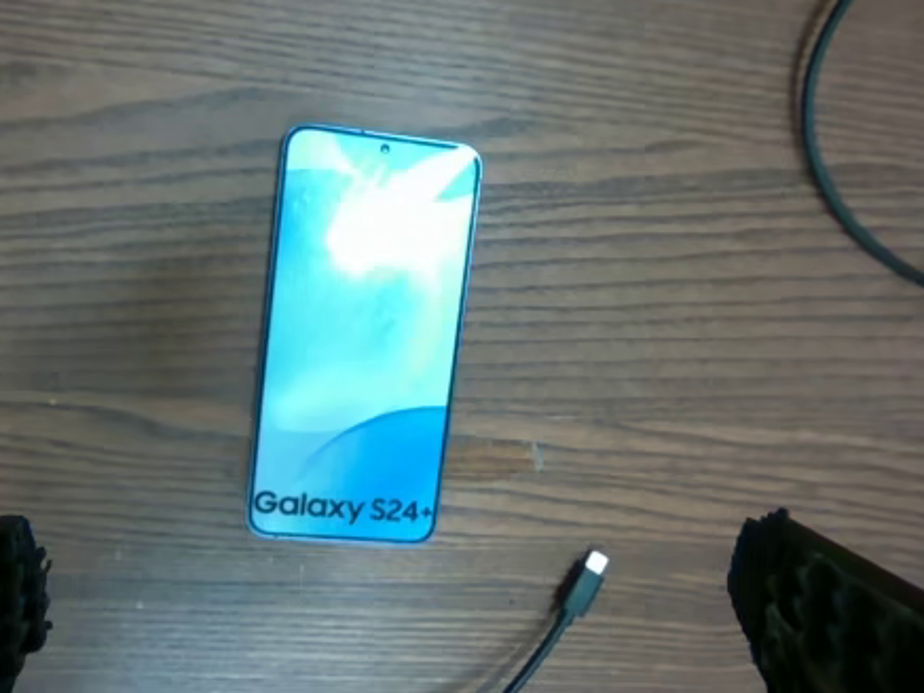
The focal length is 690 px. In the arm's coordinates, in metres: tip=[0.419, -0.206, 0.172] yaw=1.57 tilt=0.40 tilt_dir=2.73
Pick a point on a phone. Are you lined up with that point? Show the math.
Phone: pixel (377, 195)
Going straight down, the gripper lands at: (299, 364)
Offset right in the picture ≈ 0.029 m
Offset up in the picture ≈ 0.064 m
Picture right, in the arm's axes = (cos(yaw), sin(yaw)) = (cos(1.57), sin(1.57)) = (0.001, 1.000)
Picture up, in the arm's axes = (-sin(yaw), cos(yaw)) = (-1.000, 0.001)
Move = offset right · picture right + offset up · picture up = 0.029 · (0.001, 1.000) + 0.064 · (-1.000, 0.001) = (-0.064, 0.029) m
New position = tip + move = (0.419, -0.206) + (-0.064, 0.029) = (0.355, -0.177) m
Distance to move = √((-0.064)² + 0.029²) = 0.070 m
Lined up (within 0.02 m)? 0.070 ≥ 0.02, so no
